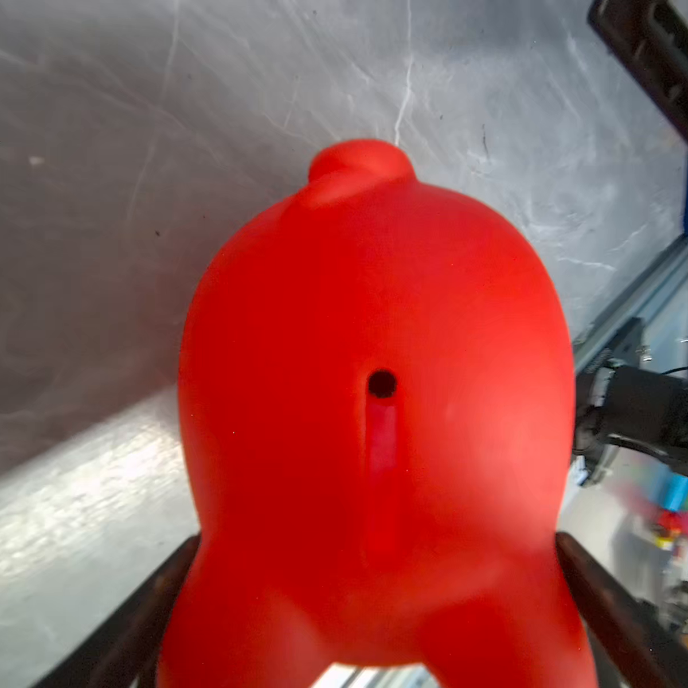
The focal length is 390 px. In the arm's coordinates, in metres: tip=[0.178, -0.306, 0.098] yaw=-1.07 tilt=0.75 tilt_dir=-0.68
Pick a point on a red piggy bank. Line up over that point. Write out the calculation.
Red piggy bank: at (376, 359)
Spot straight below the gripper: (381, 556)
Error right in the image ≈ -0.011 m
Error up in the image ≈ 0.052 m
Image right, in the arm's axes = (cos(yaw), sin(yaw)) = (cos(-1.07), sin(-1.07)) = (0.480, -0.877)
Image up, in the arm's axes = (-sin(yaw), cos(yaw)) = (0.877, 0.480)
Move = error right × image right + error up × image up = -0.011 × (0.480, -0.877) + 0.052 × (0.877, 0.480) = (0.040, 0.035) m
Target = tip + move = (0.178, -0.306) + (0.040, 0.035) = (0.218, -0.271) m
Distance to move = √(0.040² + 0.035²) = 0.053 m
Lined up to begin with (within 0.02 m)? 0.053 ≥ 0.02, so no
